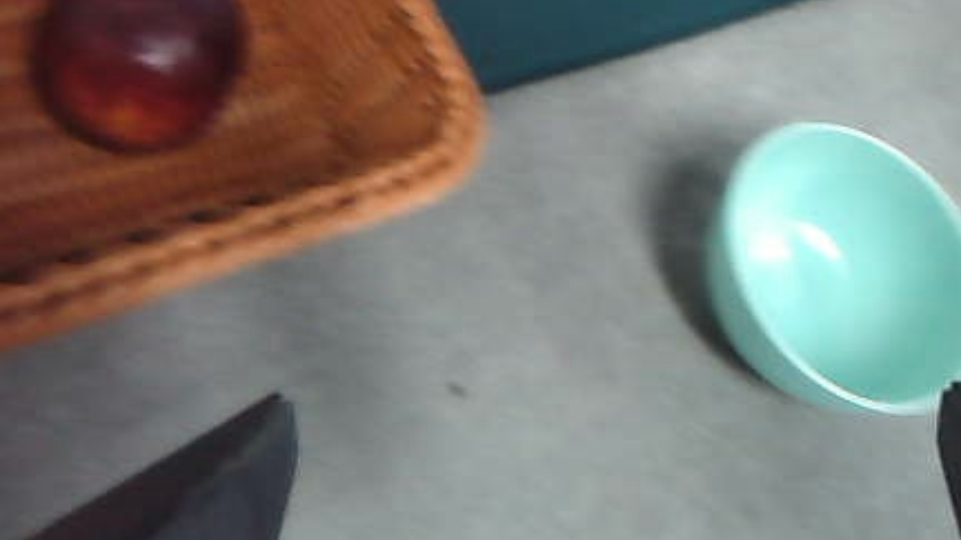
Is the plum found on the right side of the jaws from the camera's view? (yes/no) No.
does the wicker basket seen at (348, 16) fall within 60 centimetres of gripper tips
(yes/no) Yes.
How far is the plum in front of your fingers, counting only the direction they point? 19.4 centimetres.
